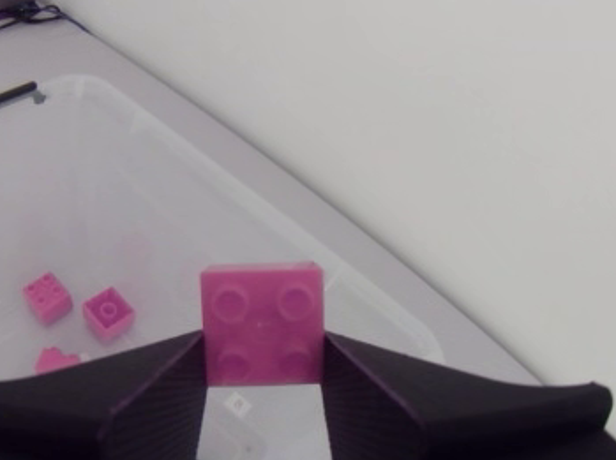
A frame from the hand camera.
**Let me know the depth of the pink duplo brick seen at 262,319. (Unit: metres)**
0.094m.

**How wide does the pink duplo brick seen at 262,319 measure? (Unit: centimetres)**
2.9cm.

